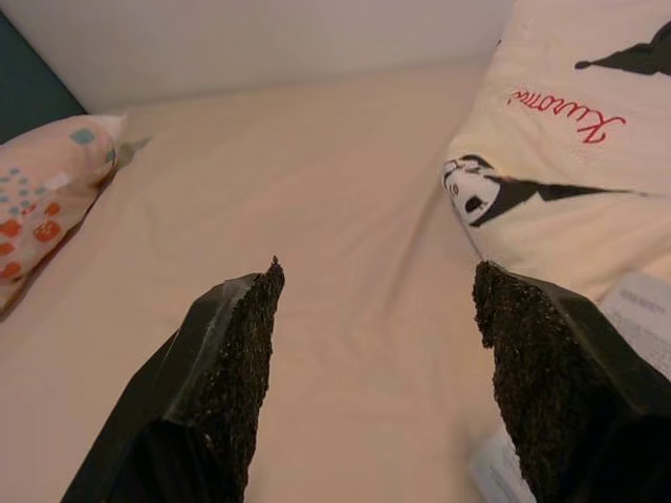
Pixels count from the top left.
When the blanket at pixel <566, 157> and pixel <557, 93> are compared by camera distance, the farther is pixel <557, 93>.
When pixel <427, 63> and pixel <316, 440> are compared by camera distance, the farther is pixel <427, 63>.
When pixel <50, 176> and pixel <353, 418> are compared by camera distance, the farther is pixel <50, 176>.
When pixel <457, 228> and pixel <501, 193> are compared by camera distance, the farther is pixel <457, 228>.
